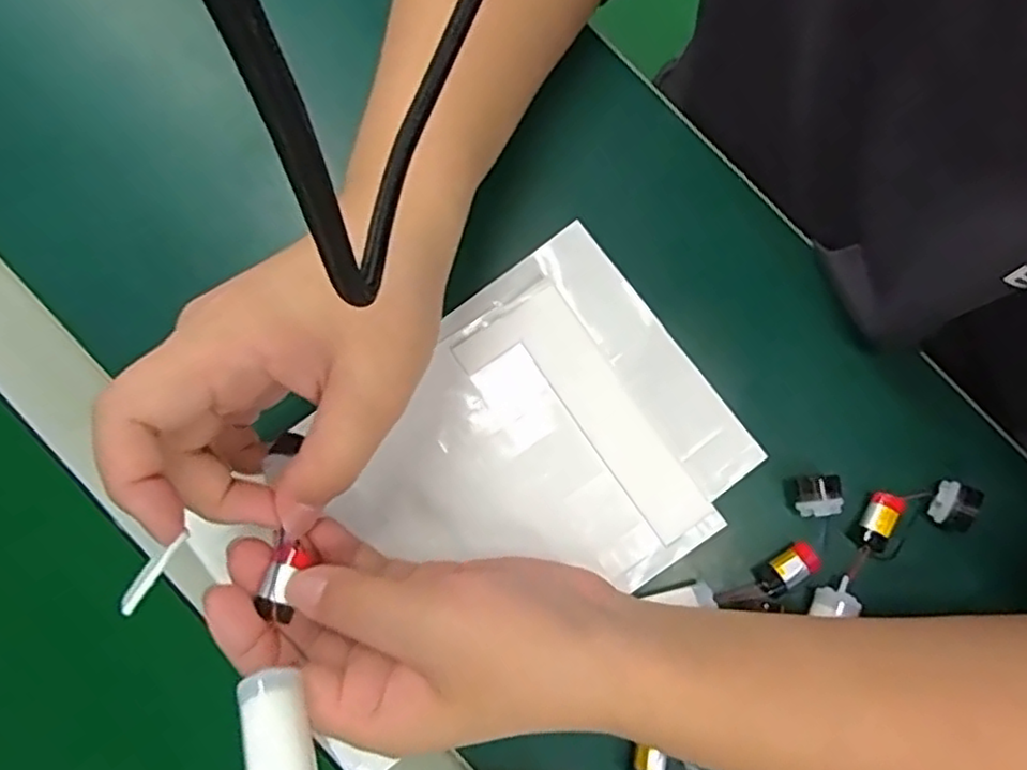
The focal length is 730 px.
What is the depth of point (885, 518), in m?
0.339
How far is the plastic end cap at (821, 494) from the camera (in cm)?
34.3
